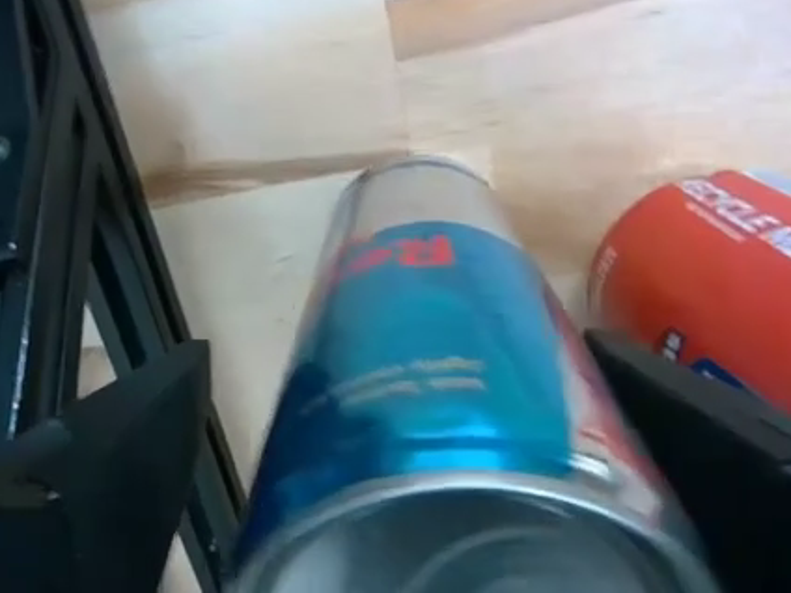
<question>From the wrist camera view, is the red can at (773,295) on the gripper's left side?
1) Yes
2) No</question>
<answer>2</answer>
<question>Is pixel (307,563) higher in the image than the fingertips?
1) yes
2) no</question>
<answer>2</answer>
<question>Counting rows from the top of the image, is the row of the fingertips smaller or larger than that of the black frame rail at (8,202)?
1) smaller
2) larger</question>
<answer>2</answer>
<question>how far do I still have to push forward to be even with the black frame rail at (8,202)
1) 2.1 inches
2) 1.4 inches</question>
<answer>2</answer>
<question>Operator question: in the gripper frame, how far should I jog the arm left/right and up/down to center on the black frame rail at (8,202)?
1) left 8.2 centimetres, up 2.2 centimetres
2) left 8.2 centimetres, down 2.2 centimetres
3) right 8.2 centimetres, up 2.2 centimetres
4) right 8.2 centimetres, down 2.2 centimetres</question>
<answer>1</answer>
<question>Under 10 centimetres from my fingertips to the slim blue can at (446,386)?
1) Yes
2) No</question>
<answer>1</answer>
